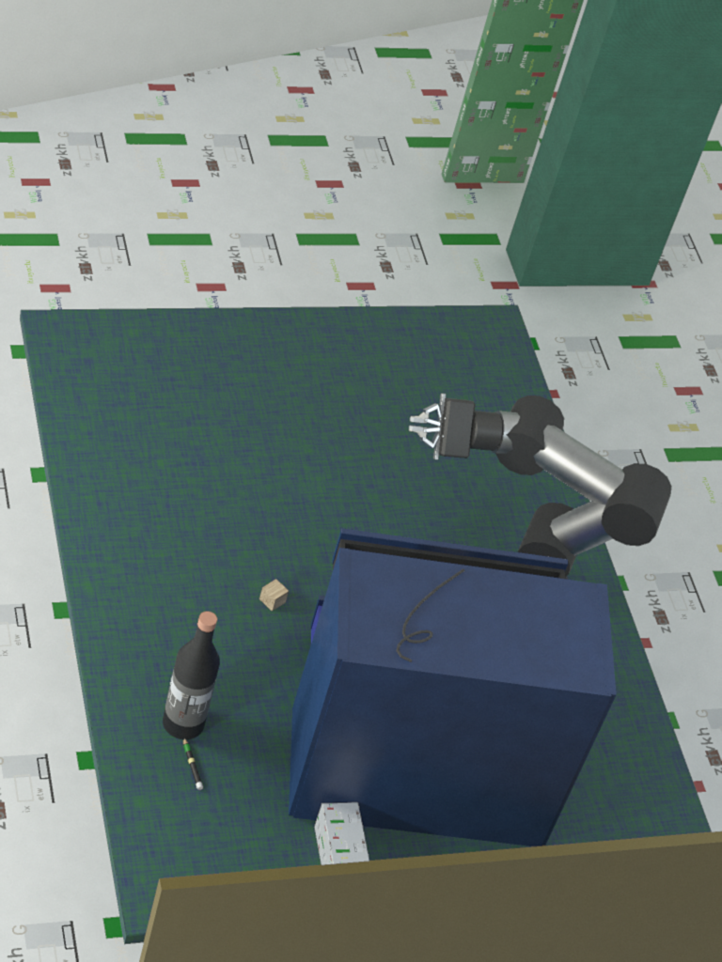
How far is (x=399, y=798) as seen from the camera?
386.7 centimetres

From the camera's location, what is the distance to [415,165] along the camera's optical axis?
20.256ft

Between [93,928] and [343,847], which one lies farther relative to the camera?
[93,928]

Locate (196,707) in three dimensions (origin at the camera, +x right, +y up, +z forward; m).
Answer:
(-0.287, -0.397, 3.913)

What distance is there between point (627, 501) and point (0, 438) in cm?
175.3

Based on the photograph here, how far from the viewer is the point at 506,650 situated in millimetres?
3668

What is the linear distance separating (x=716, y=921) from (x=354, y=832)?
0.64 meters

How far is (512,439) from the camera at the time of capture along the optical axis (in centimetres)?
420.7

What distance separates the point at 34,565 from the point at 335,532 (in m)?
0.90

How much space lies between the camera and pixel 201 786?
3909 millimetres

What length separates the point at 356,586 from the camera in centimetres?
369.6

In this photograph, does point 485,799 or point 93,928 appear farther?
point 93,928

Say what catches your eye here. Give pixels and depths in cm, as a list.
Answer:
- cube (274, 595): 419.7 cm
- box (340, 834): 382.2 cm

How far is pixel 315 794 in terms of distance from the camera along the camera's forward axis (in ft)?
12.67

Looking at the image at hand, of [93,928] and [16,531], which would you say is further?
[16,531]

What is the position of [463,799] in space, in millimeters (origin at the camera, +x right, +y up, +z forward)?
(178, -552, 3869)

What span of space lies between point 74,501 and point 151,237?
1.61m

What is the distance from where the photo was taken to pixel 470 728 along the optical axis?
3.72 meters
